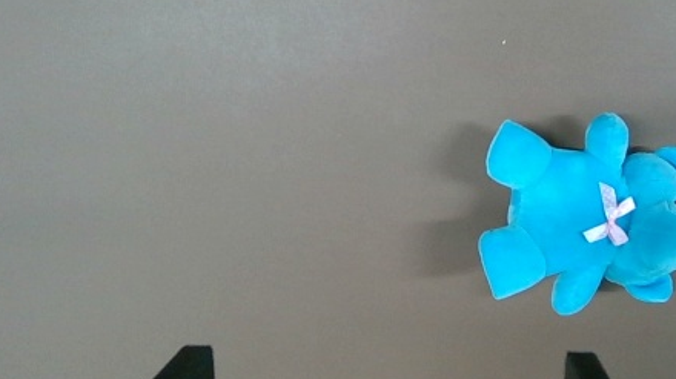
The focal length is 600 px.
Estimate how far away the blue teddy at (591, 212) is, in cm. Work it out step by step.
Real span: about 14.1 cm
Edges: (585, 132), (597, 290)
Span in pixels = sqrt((597 - 585)^2 + (290 - 132)^2) = 158 px
Depth = focal length * real span / span in pixels = 600 * 14.1 / 158 = 53.5 cm
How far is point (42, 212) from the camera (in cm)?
56.9
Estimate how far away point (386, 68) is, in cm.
53.6
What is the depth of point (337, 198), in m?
0.558
